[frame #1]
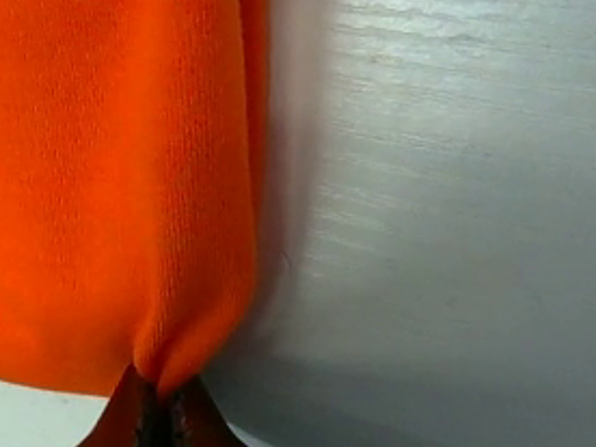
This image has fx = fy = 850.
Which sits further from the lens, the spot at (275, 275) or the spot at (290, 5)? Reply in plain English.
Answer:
Looking at the spot at (290, 5) and the spot at (275, 275), the one further back is the spot at (275, 275).
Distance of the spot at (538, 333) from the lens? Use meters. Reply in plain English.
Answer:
Along the camera's viewing axis, the spot at (538, 333) is 0.108 m out.
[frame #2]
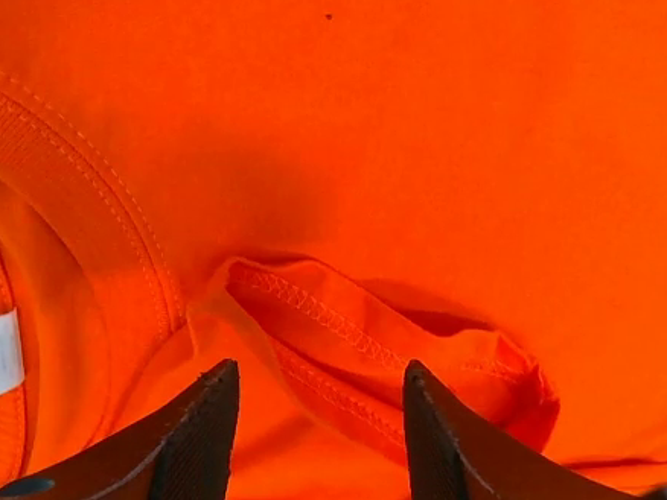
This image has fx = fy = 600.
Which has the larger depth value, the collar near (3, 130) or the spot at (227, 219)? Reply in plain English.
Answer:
Of the collar near (3, 130) and the spot at (227, 219), the one with the larger depth is the spot at (227, 219).
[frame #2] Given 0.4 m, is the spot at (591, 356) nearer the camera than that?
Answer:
yes
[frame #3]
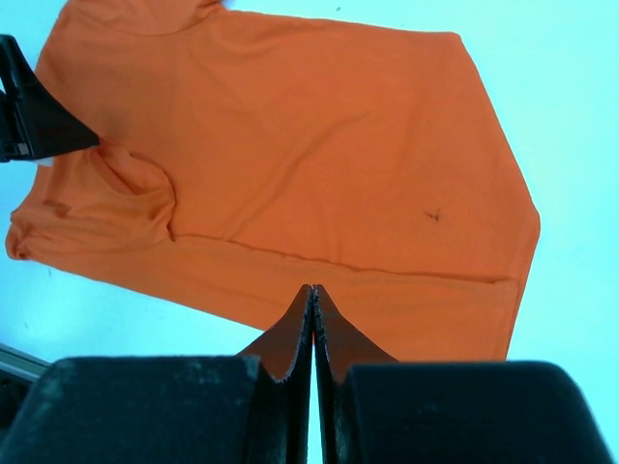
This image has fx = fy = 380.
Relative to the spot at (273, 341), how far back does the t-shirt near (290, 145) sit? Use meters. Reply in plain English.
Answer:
The depth of the t-shirt near (290, 145) minus the depth of the spot at (273, 341) comes out to 0.324 m.
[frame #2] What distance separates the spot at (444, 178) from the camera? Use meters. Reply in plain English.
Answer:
The spot at (444, 178) has a depth from the camera of 0.181 m.
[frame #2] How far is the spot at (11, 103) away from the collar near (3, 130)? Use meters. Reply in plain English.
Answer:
The 3D distance between the spot at (11, 103) and the collar near (3, 130) comes to 0.007 m.
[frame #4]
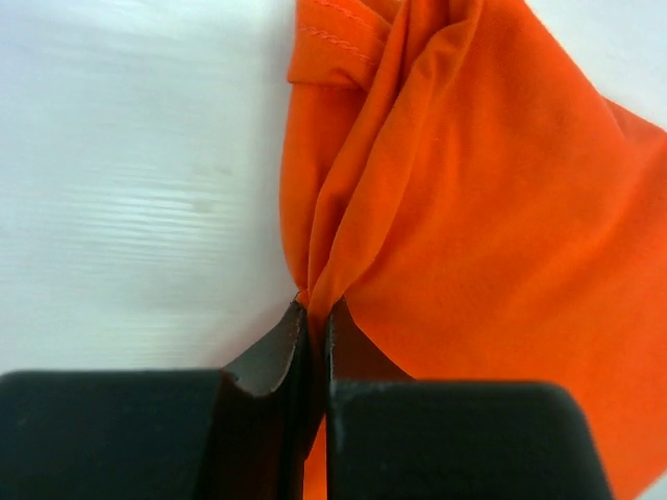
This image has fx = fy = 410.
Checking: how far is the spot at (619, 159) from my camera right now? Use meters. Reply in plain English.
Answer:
From the viewpoint of this photo, the spot at (619, 159) is 0.144 m away.
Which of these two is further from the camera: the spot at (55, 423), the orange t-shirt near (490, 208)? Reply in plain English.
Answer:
Measured from the camera, the farther of the spot at (55, 423) and the orange t-shirt near (490, 208) is the orange t-shirt near (490, 208).
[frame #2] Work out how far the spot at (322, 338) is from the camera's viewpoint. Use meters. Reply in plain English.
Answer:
Relative to the camera, the spot at (322, 338) sits at a depth of 0.188 m.
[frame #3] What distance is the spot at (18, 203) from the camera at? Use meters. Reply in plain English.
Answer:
Seen from the camera, the spot at (18, 203) lies at a depth of 0.505 m.
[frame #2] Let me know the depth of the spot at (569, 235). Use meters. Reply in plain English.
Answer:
Looking through the camera, the spot at (569, 235) is about 0.194 m away.
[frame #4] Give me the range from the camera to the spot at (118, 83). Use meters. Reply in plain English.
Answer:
The distance from the camera to the spot at (118, 83) is 0.126 m.
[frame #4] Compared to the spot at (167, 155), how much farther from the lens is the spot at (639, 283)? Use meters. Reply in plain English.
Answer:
The difference in camera distance, the spot at (639, 283) minus the spot at (167, 155), is 0.028 m.
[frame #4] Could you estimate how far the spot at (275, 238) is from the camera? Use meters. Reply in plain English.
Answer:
The spot at (275, 238) appears at a camera distance of 0.154 m.
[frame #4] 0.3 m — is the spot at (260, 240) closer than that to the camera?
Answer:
yes
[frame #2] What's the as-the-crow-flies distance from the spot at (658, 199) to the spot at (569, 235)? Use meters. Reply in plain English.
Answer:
Going straight from the spot at (658, 199) to the spot at (569, 235) covers 0.032 m.
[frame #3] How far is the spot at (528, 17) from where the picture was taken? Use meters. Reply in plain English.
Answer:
The range from the camera to the spot at (528, 17) is 0.358 m.
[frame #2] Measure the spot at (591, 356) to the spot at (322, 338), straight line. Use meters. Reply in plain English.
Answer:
The straight-line distance between the spot at (591, 356) and the spot at (322, 338) is 0.105 m.
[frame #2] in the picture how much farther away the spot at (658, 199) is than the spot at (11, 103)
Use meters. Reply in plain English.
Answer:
Behind the spot at (11, 103), at a greater camera distance, sits the spot at (658, 199), by 0.041 m.
